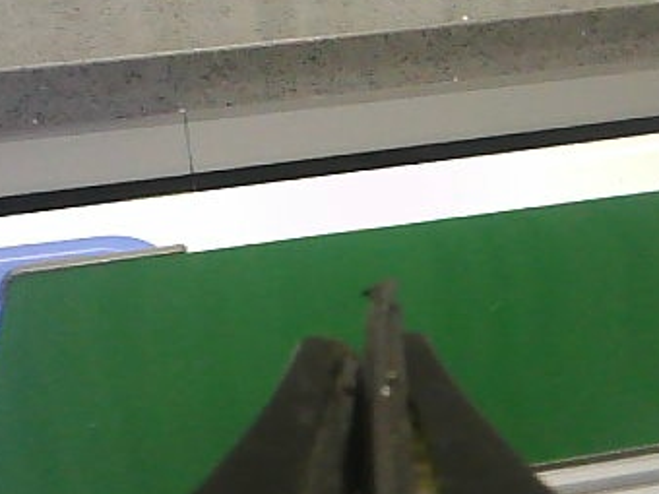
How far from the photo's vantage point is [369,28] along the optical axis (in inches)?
22.13

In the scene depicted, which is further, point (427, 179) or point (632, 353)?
point (427, 179)

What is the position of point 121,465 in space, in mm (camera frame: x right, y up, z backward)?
(-69, -72, -325)

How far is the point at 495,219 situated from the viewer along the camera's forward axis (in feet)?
1.407

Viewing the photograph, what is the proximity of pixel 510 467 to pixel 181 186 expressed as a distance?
1.757 feet

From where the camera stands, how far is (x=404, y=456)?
0.283 feet

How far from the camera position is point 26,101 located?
55.3 centimetres

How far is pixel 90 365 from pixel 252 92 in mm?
244

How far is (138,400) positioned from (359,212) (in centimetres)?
24.1

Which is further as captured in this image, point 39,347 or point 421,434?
point 39,347

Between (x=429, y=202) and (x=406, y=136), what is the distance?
55 mm

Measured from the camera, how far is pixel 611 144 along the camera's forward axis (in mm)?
613

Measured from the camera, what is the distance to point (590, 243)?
0.408 metres

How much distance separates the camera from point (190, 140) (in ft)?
1.908

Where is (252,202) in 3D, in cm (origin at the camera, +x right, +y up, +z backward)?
(-4.7, 2.7, -58.0)

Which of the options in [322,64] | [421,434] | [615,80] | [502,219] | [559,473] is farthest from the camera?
[615,80]

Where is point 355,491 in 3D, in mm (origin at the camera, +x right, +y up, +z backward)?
(3, -25, -98)

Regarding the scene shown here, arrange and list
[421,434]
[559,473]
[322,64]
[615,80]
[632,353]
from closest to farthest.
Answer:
[421,434] < [559,473] < [632,353] < [322,64] < [615,80]

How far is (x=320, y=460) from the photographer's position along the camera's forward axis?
8.7 centimetres

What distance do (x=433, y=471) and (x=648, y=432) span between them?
0.848ft

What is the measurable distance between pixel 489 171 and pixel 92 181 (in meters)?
0.247

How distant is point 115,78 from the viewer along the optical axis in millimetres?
551

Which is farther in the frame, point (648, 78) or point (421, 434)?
point (648, 78)
